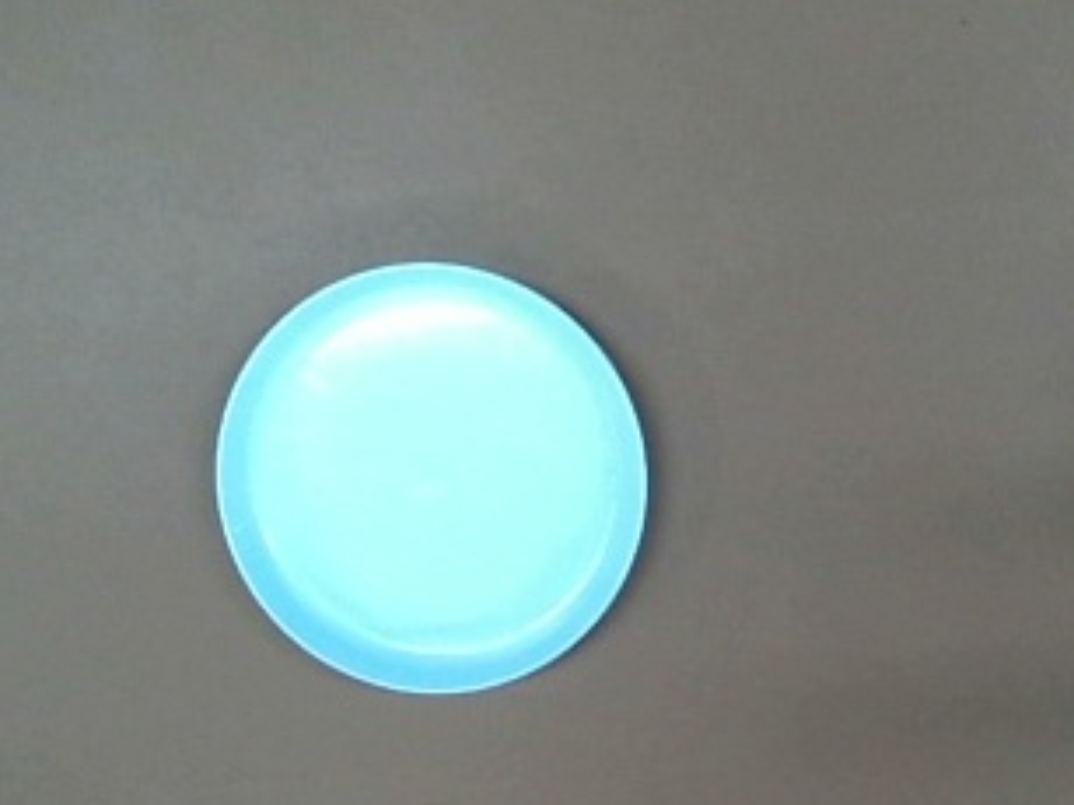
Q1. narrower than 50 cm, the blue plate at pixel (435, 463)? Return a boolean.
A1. true

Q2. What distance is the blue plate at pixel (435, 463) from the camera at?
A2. around 59.5 cm

